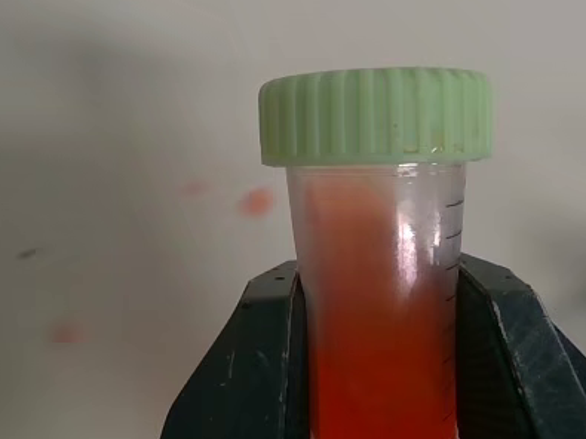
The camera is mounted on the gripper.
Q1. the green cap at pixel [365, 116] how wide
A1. 12 millimetres

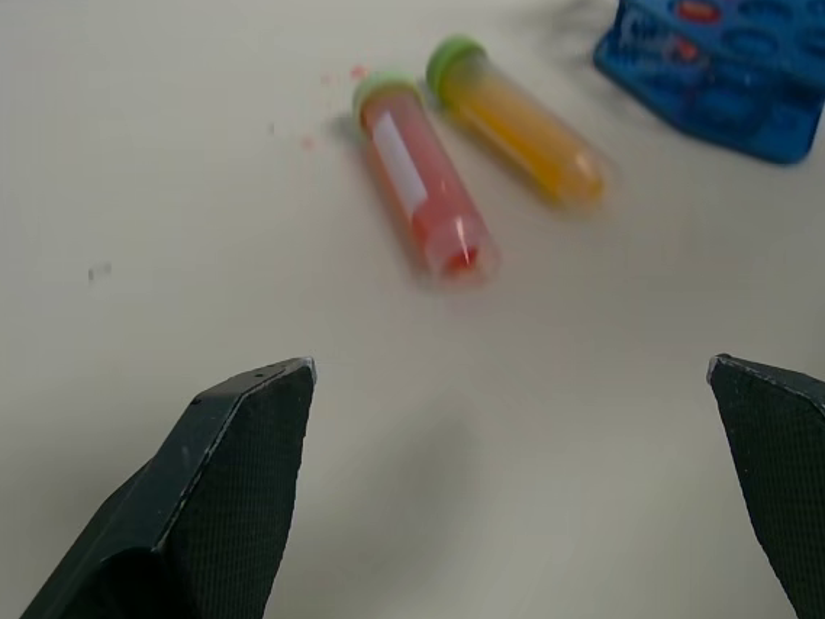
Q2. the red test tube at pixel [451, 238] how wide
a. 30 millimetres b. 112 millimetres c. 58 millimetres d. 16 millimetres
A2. a

